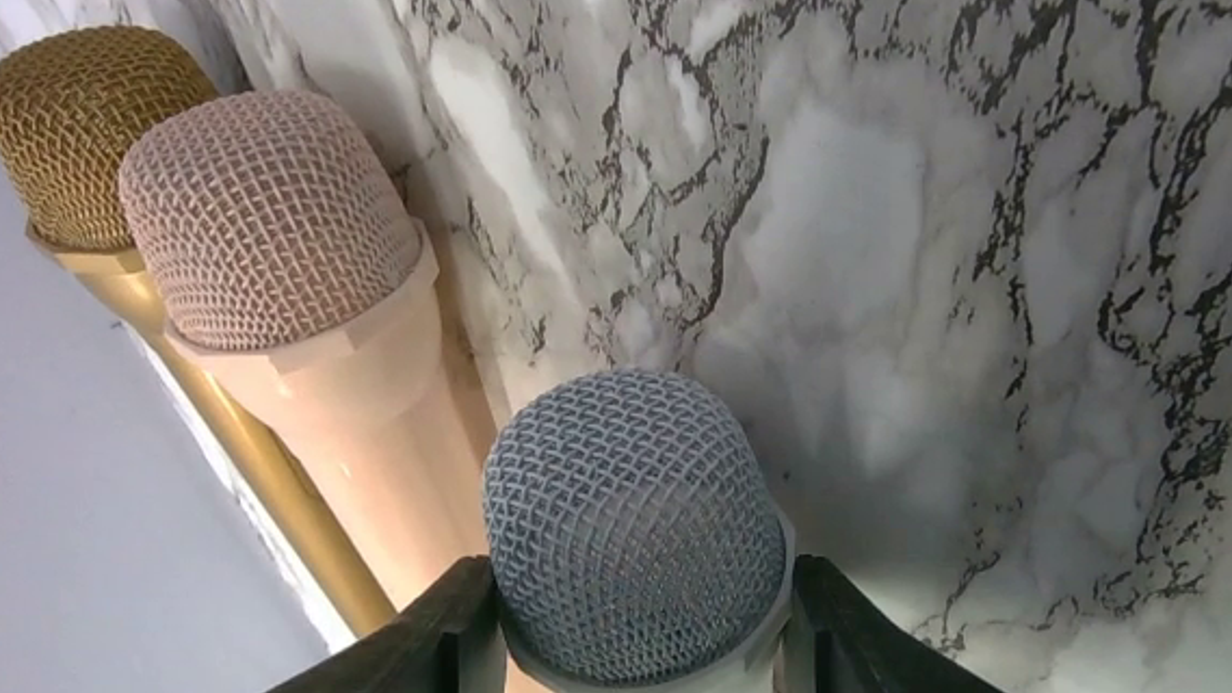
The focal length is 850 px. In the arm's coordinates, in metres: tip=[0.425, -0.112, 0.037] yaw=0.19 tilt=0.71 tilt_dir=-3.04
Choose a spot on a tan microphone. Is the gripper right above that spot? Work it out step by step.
Tan microphone: at (289, 263)
Where the gripper would land: (728, 505)
Error right in the picture ≈ -0.064 m
Error up in the picture ≈ 0.045 m
Picture right, in the arm's axes = (cos(yaw), sin(yaw)) = (cos(0.19), sin(0.19)) = (0.982, 0.189)
Picture up, in the arm's axes = (-sin(yaw), cos(yaw)) = (-0.189, 0.982)
Move = error right × picture right + error up × picture up = -0.064 × (0.982, 0.189) + 0.045 × (-0.189, 0.982) = (-0.071, 0.032) m
New position = tip + move = (0.425, -0.112) + (-0.071, 0.032) = (0.354, -0.080) m
Distance to move = √((-0.071)² + 0.032²) = 0.078 m
Lined up (within 0.02 m)? 0.078 ≥ 0.02, so no
